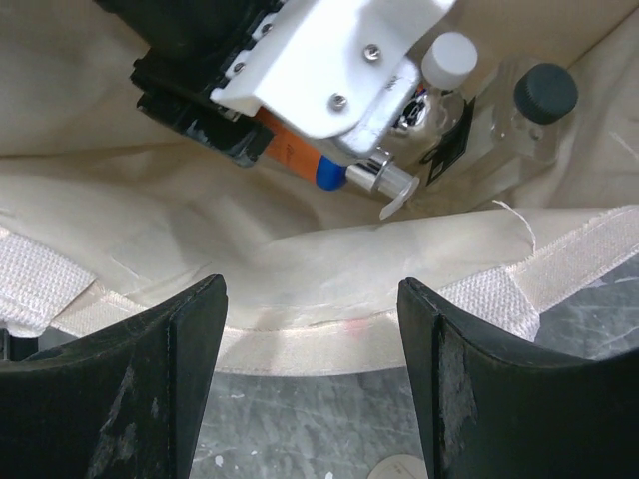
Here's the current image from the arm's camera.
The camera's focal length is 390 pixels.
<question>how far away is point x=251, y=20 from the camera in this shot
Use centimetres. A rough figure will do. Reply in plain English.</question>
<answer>Seen from the camera, point x=251, y=20 lies at a depth of 16 cm.</answer>
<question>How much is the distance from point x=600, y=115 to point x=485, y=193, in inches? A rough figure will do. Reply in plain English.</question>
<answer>As the crow flies, point x=600, y=115 to point x=485, y=193 is 4 in.</answer>
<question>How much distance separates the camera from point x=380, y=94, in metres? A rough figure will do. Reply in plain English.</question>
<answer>The depth of point x=380, y=94 is 0.13 m.</answer>
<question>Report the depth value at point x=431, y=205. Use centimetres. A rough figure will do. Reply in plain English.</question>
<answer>The camera sees point x=431, y=205 at a depth of 35 cm.</answer>
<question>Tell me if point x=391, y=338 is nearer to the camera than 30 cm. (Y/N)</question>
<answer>Y</answer>
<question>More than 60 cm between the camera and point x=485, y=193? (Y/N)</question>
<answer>N</answer>
